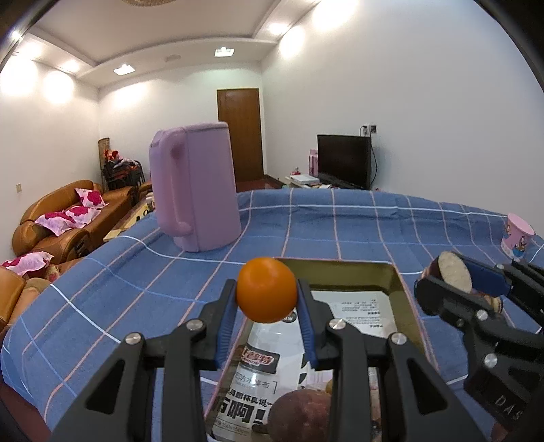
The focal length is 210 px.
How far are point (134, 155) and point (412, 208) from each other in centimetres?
447.3

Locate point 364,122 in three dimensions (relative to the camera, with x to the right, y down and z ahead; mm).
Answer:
(865, -968, 1498)

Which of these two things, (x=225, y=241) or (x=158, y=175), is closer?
(x=158, y=175)

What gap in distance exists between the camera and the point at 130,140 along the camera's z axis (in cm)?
322.0

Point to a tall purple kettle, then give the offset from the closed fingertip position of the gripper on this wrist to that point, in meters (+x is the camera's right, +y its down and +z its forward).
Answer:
(194, 187), offset (-0.113, -0.105, 0.178)

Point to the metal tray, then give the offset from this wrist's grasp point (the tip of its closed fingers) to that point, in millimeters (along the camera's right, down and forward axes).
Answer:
(340, 267), offset (85, 5, 94)

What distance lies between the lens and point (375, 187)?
1.566 m

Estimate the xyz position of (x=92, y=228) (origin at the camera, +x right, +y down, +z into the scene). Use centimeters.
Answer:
(-172.5, -3.5, 153.6)

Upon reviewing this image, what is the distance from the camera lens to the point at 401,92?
100.6 cm

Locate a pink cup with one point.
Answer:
[517,235]

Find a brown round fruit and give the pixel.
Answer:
(301, 413)

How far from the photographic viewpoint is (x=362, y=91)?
4.491 ft

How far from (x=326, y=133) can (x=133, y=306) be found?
239.8 centimetres

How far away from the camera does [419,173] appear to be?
1.108m

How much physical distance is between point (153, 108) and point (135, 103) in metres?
0.448

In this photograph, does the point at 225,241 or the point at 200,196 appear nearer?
the point at 200,196

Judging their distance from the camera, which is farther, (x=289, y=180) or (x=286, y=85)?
(x=286, y=85)

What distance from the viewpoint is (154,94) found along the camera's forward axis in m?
3.034

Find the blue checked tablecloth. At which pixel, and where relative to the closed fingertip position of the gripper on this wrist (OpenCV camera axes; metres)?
(306, 224), offset (0.079, -0.049, 0.270)

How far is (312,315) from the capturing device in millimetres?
84

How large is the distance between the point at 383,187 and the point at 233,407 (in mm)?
1777

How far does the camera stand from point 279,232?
0.395 m
